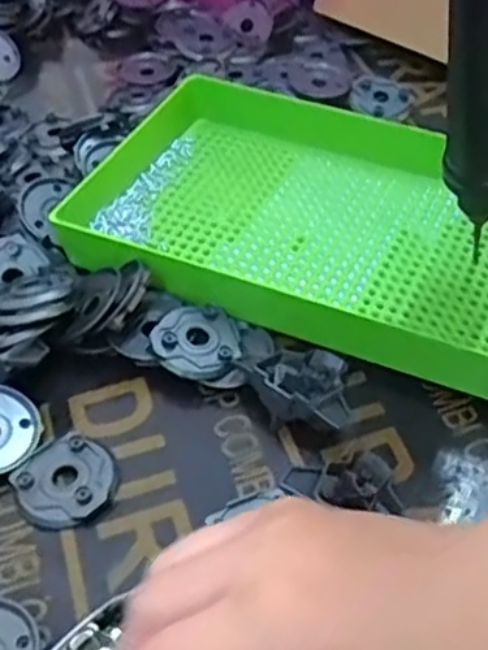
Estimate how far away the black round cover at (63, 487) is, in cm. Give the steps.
Edge pixels: (25, 517), (106, 448)
Physical size ≈ 4.5 cm
Size in pixels = sqrt((106 - 25)^2 + (517 - 448)^2) = 106 px
Focal length ≈ 770 px
Depth = focal length * physical size / size in pixels = 770 * 4.5 / 106 = 32.7 cm
